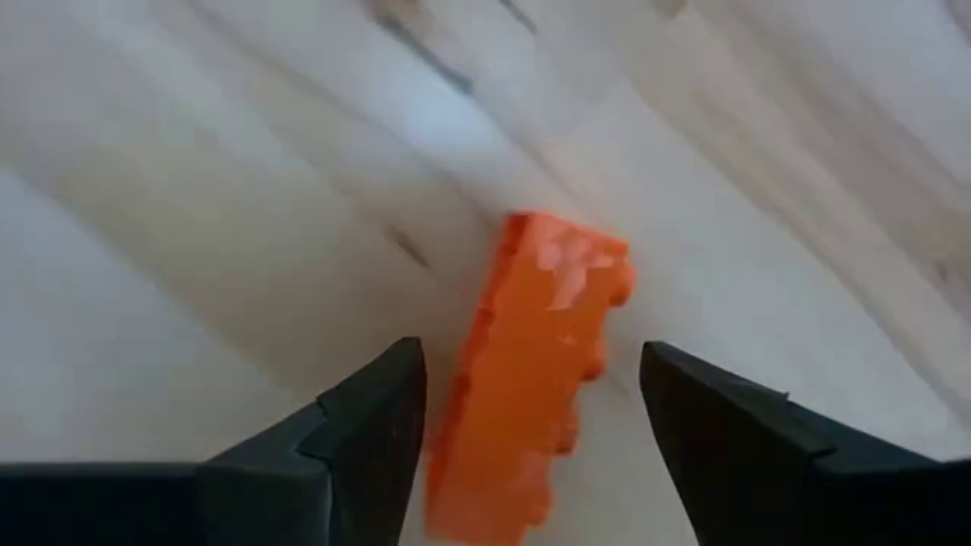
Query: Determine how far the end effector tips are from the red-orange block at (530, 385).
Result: 1.7 centimeters
